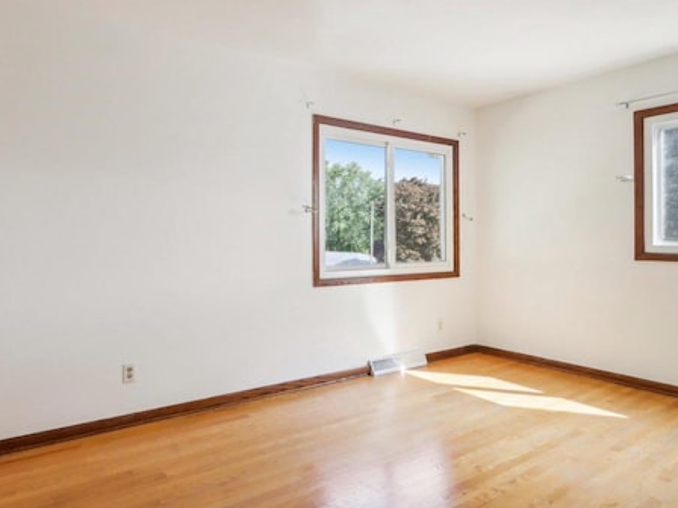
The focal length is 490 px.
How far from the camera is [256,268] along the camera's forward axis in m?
3.49

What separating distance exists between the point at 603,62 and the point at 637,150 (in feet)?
2.31

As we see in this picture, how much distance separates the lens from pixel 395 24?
2.88 meters

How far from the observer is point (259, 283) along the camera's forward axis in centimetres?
350

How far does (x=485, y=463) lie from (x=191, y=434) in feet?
5.32

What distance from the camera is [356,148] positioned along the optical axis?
4024 mm

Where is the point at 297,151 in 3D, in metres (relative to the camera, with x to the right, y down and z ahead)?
(-0.31, -0.77, 3.64)

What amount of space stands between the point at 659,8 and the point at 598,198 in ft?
5.11

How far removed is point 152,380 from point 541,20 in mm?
3212

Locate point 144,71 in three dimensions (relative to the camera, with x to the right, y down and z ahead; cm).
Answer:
(-120, -113, 300)

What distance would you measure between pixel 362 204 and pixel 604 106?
6.80 ft

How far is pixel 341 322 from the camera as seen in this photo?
12.9ft

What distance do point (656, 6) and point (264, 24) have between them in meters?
2.25

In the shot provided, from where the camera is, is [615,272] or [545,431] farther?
[615,272]

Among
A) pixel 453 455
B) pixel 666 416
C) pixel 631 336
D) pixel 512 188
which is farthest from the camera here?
pixel 512 188

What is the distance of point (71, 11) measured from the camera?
271cm

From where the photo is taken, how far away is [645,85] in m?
3.52

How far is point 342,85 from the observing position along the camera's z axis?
12.6 ft

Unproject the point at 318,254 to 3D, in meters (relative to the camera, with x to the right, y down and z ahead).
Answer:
(-0.15, 0.00, 3.75)

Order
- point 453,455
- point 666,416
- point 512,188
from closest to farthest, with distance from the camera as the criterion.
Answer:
point 453,455 < point 666,416 < point 512,188

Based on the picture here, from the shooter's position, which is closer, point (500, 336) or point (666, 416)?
point (666, 416)

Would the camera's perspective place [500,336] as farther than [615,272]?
Yes

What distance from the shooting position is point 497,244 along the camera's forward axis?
15.4 ft
